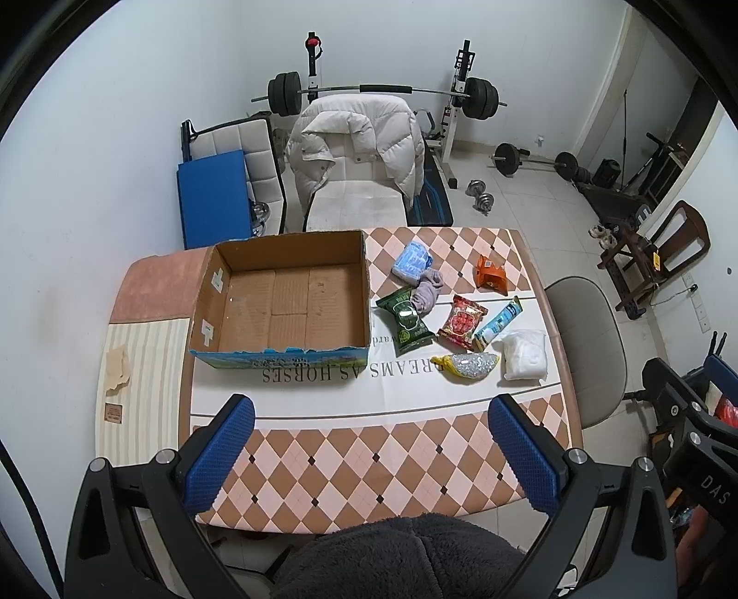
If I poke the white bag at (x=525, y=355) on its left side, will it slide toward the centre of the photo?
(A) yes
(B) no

(B) no

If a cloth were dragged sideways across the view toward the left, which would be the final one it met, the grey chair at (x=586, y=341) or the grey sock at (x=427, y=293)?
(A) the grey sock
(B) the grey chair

(A) the grey sock

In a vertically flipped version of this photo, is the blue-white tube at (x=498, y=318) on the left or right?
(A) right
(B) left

(A) right

